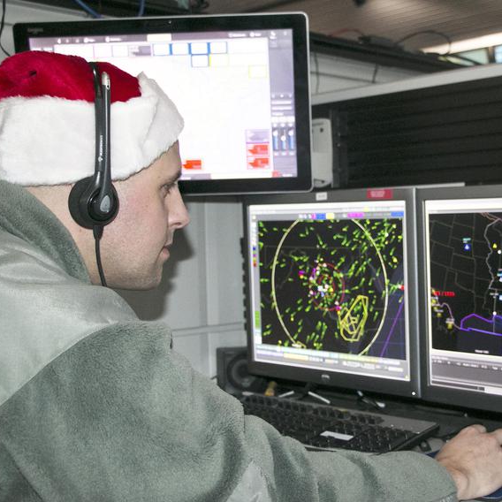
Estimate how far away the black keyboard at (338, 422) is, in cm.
135.1
